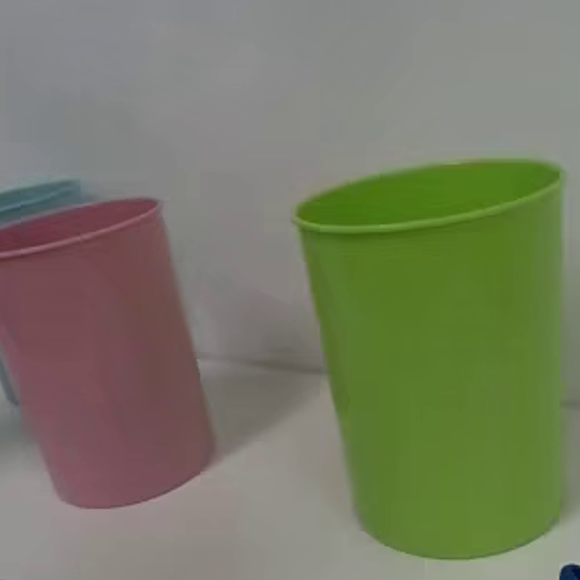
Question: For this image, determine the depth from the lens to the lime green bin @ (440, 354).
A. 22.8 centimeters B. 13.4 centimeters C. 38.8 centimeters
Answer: C

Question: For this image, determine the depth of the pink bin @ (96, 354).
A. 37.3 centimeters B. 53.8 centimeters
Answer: B

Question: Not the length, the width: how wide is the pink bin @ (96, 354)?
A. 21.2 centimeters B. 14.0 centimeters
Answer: B

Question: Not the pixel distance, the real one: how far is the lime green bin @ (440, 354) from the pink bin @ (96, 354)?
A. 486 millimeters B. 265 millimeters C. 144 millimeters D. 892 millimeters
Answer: B

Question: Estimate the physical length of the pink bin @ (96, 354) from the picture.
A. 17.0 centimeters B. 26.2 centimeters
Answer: B

